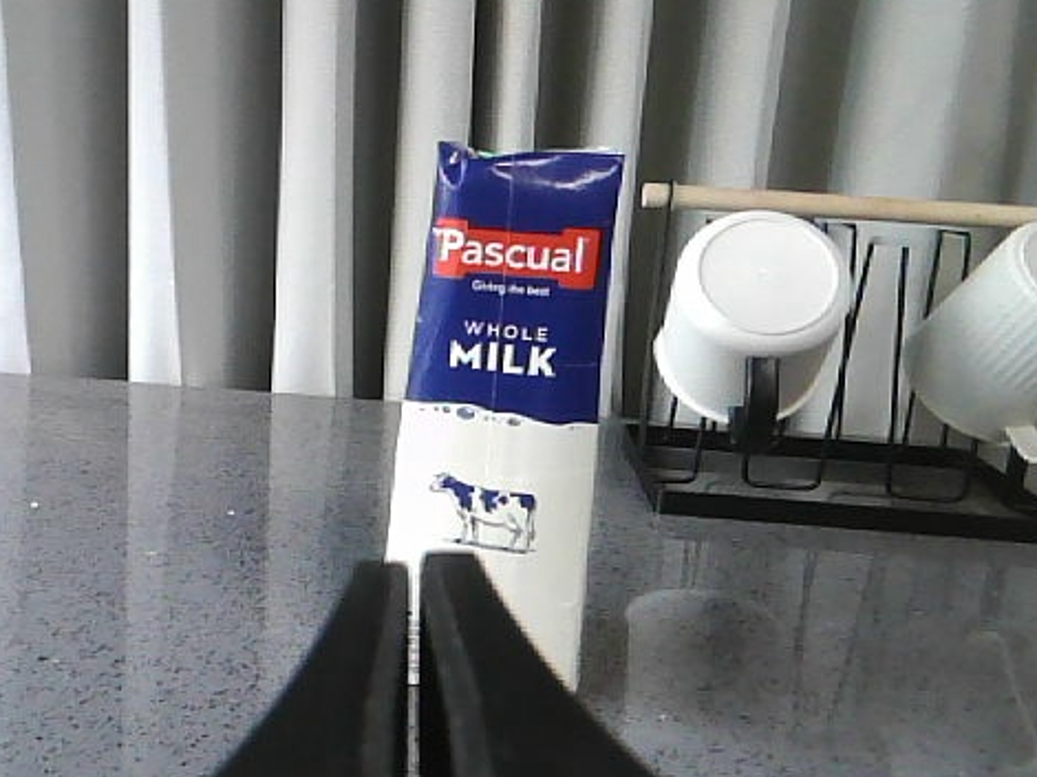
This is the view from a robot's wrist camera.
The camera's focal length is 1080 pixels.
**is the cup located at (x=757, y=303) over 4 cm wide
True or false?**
true

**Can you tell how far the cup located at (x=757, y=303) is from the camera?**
55.2 cm

